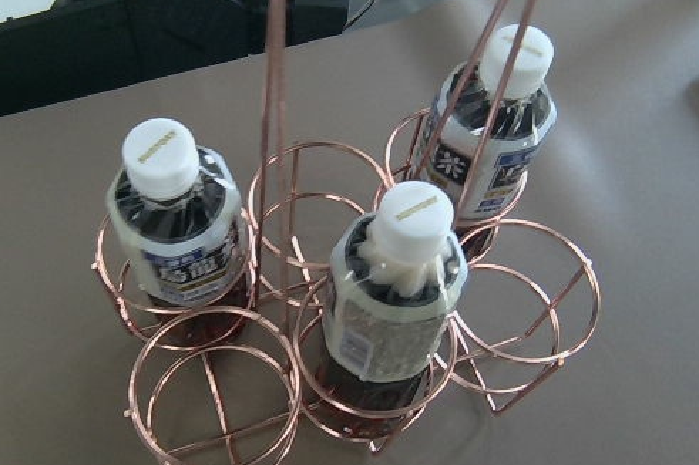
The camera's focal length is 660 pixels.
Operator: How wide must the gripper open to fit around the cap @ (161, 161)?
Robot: 31 millimeters
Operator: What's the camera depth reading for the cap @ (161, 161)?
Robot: 276 millimeters
